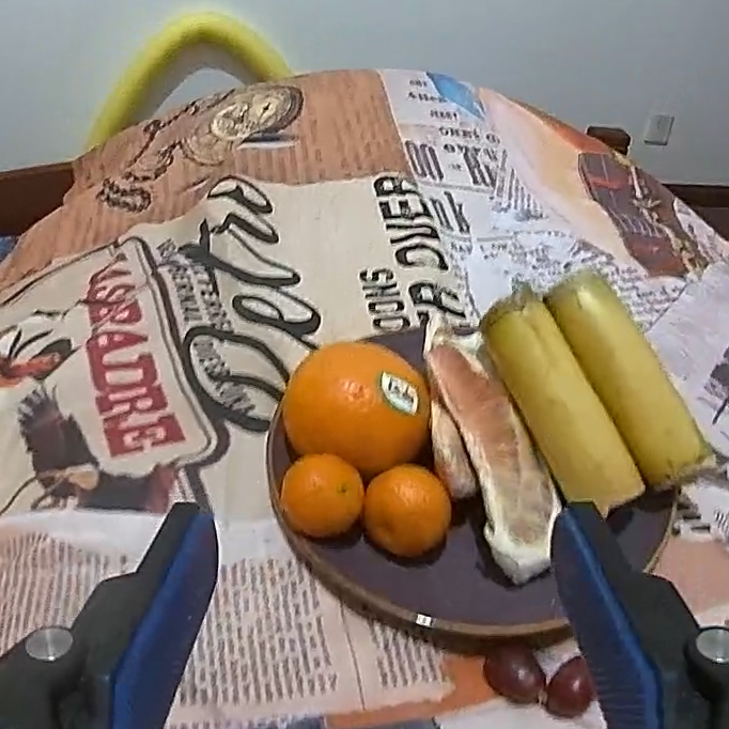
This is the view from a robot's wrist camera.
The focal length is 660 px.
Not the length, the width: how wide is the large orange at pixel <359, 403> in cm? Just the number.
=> 6.3
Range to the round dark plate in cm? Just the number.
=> 24.9
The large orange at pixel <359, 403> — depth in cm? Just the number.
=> 27.0
